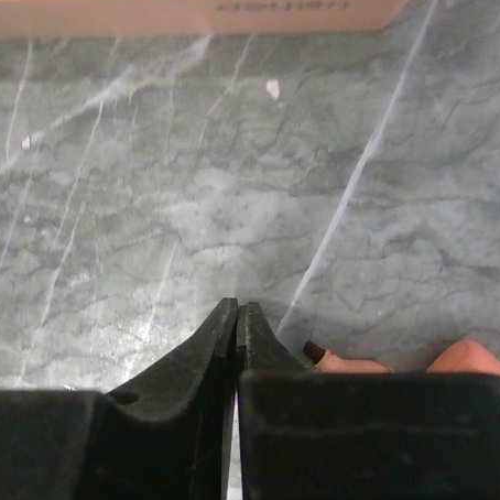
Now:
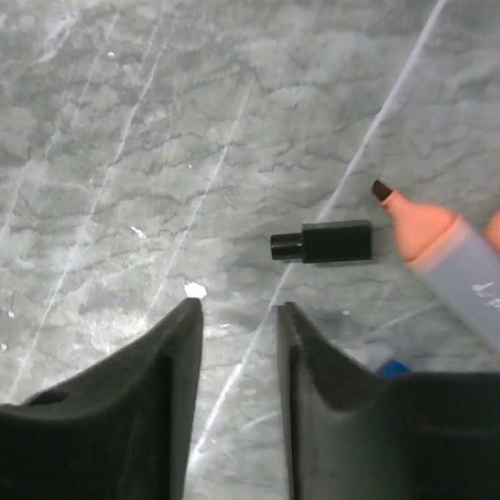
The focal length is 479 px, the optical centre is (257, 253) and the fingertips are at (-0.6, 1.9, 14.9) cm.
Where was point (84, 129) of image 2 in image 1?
[6, 293]
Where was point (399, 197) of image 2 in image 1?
[332, 357]
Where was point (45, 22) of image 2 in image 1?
out of view
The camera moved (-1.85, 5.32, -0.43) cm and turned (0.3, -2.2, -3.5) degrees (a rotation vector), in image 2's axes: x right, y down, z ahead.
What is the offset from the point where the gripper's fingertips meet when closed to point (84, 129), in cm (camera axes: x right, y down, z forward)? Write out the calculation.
Same point in image 1: (6, 293)
Lens distortion: small
With the camera's turn undone = (6, 293) rotated by (-0.3, 2.2, 3.5) degrees = (27, 280)
Parallax in y = 280 - 129 = 151 px
Pixels from centre = 280 - 253 = 27 px
Depth = (focal length * move down - pixels from centre * move ahead) / parallax = (479 * 5.32 - 27 * (-0.43)) / 151 = (2548.28 - (-11.61)) / 151 = 2559.89 / 151 = 17.0 cm
Right of the camera = (x - centre x) * depth / focal length = (84 - 257) * 17.0 / 479 = -6.1 cm
Down from the camera = (y - centre y) * depth / focal length = (129 - 253) * 17.0 / 479 = -4.4 cm
From the fingertips = (right, down, depth) - fingertips = (-6.1, -4.4, 17.0) - (-0.6, 1.9, 14.9) = (-5.5, -6.3, 2.1) cm
Between the fingers? no
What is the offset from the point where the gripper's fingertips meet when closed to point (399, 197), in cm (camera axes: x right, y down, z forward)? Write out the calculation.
Same point in image 1: (332, 357)
Lens distortion: small
With the camera's turn undone = (332, 357) rotated by (-0.3, 2.2, 3.5) degrees = (344, 365)
Parallax in y = 365 - 197 = 168 px
Pixels from centre = 365 - 253 = 112 px
Depth = (focal length * move down - pixels from centre * move ahead) / parallax = (479 * 5.32 - 112 * (-0.43)) / 168 = (2548.28 - (-48.16)) / 168 = 2596.44 / 168 = 15.5 cm
Right of the camera = (x - centre x) * depth / focal length = (399 - 257) * 15.5 / 479 = 4.6 cm
Down from the camera = (y - centre y) * depth / focal length = (197 - 253) * 15.5 / 479 = -1.8 cm
From the fingertips = (right, down, depth) - fingertips = (4.6, -1.8, 15.5) - (-0.6, 1.9, 14.9) = (5.2, -3.7, 0.6) cm
Between the fingers? no
